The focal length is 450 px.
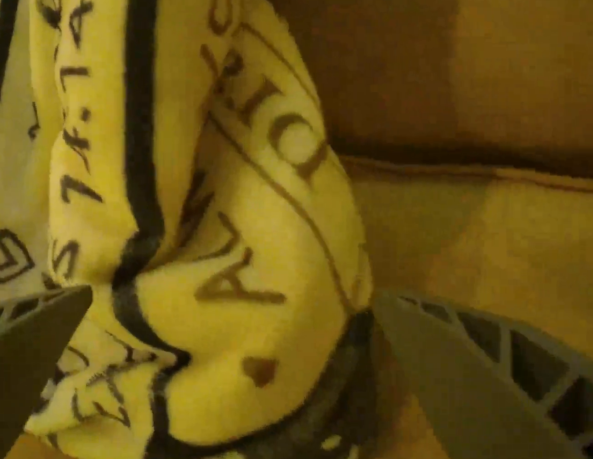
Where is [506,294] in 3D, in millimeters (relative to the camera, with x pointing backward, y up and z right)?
(-194, -28, 89)

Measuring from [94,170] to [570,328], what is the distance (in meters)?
0.19

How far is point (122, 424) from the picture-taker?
19.2 centimetres

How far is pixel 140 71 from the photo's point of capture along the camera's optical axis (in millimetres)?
136

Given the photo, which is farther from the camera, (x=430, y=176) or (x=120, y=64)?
(x=430, y=176)

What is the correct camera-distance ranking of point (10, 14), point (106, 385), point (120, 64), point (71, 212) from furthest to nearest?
1. point (10, 14)
2. point (106, 385)
3. point (71, 212)
4. point (120, 64)

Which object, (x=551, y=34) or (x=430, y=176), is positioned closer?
(x=551, y=34)

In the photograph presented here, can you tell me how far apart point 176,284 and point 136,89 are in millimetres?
71

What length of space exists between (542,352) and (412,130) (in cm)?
17.1

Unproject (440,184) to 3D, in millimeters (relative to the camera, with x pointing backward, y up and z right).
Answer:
(-231, 22, 74)

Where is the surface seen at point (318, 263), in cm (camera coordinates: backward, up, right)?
(-16.4, -1.3, 0.9)

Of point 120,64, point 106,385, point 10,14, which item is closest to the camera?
point 120,64

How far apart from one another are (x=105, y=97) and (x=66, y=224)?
0.06 m

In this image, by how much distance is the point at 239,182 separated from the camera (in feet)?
0.54

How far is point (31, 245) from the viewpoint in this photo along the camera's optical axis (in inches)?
9.01

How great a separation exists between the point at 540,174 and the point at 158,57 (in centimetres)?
18.1

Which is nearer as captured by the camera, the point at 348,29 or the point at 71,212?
the point at 71,212

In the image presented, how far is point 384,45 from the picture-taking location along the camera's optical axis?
0.22 metres

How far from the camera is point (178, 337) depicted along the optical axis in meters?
0.16

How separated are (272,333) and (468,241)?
105 mm

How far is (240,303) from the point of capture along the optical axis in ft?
0.52

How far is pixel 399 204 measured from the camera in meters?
0.23

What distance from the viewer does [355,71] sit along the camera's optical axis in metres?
0.23
